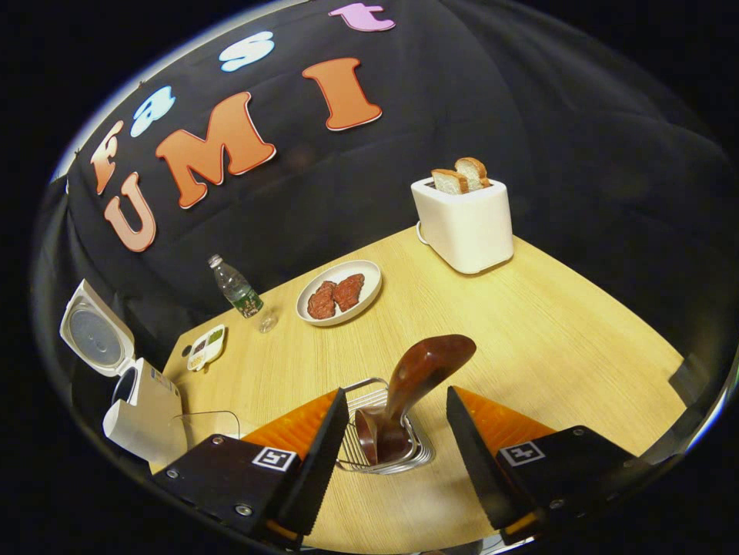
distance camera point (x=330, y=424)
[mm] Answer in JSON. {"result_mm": 103}
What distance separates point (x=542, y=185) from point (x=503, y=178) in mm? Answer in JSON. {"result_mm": 140}
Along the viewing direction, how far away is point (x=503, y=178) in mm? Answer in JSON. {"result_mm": 677}
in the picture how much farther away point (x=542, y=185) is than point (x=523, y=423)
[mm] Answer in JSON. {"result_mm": 534}
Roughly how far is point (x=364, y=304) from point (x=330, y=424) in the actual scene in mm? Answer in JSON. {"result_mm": 340}
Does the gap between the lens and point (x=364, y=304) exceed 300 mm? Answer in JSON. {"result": true}
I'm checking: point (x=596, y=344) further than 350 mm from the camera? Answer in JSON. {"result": false}
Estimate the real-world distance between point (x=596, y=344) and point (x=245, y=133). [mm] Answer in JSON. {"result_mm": 905}
